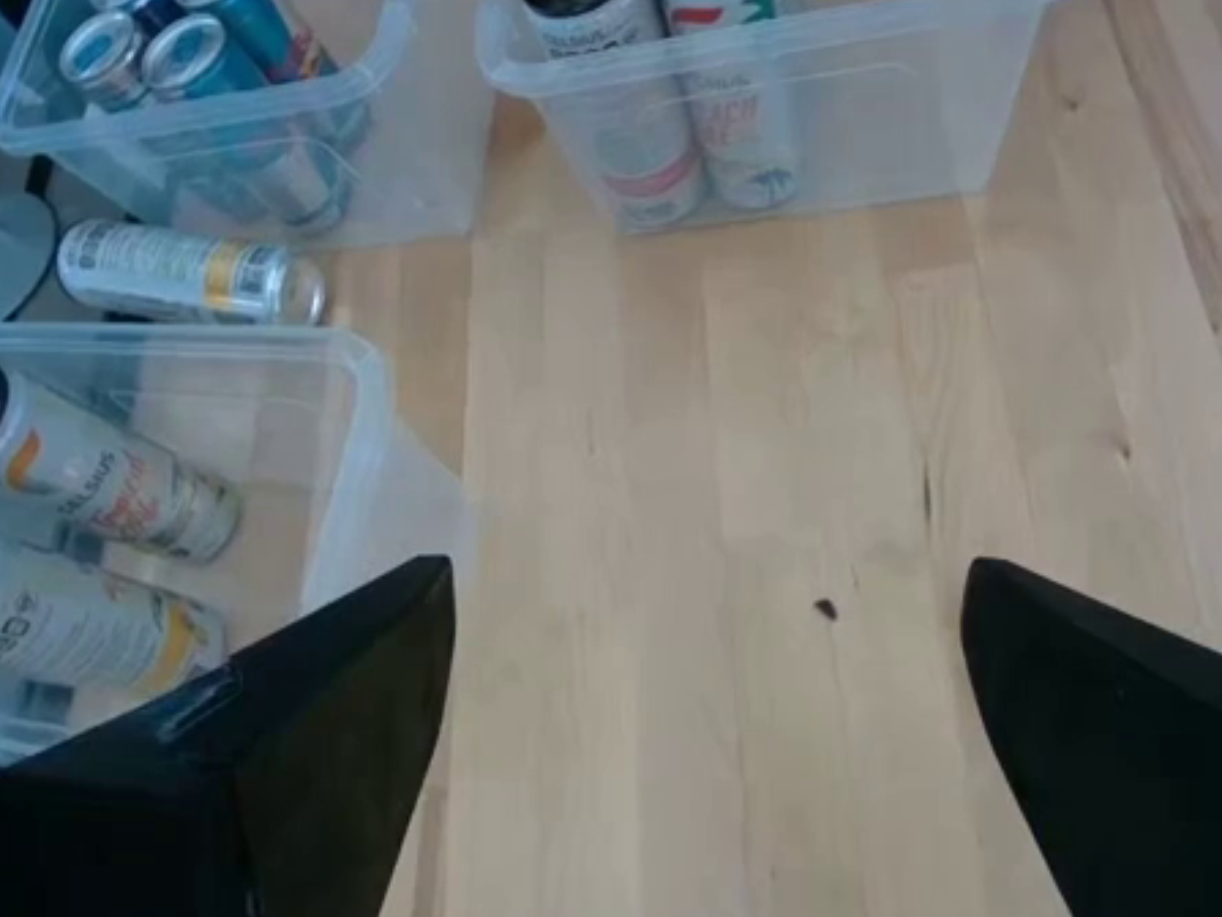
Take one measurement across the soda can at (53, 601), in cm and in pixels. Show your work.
Real size ≈ 5.3 cm
Edge pixels: (32, 677), (67, 557)
Apparent size = √((67 − 32)² + (677 − 557)²) = 125 px
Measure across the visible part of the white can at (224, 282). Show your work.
Real size ≈ 16.5 cm
Edge pixels: (57, 259), (321, 296)
Apparent size = √((321 − 57)² + (296 − 259)²) = 267 px
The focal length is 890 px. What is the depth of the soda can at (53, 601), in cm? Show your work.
Distance = focal length × real size ÷ apparent size = 890 × 5.3 ÷ 125 = 37.7 cm
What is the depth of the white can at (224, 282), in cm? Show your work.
Distance = focal length × real size ÷ apparent size = 890 × 16.5 ÷ 267 = 55.0 cm
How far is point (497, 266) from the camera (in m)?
0.543
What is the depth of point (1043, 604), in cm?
8.8
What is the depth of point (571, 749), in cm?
42.0
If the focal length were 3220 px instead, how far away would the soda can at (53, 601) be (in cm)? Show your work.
Distance = focal length × real size ÷ apparent size = 3220 × 5.3 ÷ 125 = 136.5 cm
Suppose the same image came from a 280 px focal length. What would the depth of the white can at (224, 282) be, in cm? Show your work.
Distance = focal length × real size ÷ apparent size = 280 × 16.5 ÷ 267 = 17.3 cm
